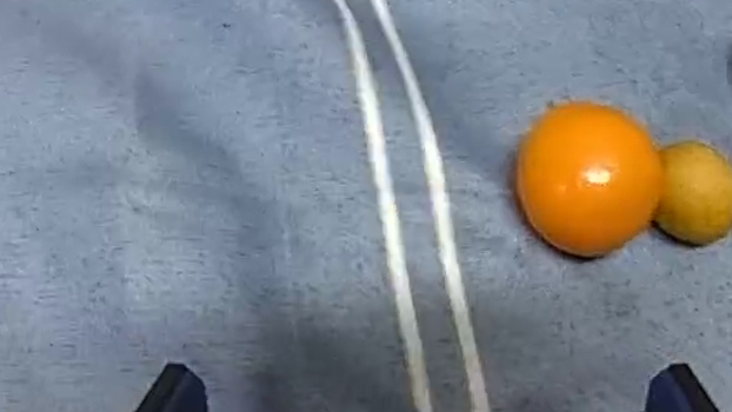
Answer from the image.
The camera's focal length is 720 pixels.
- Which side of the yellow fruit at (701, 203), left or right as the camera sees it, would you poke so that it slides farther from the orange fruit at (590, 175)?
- Left.
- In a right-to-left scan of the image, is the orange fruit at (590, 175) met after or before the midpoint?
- Before.
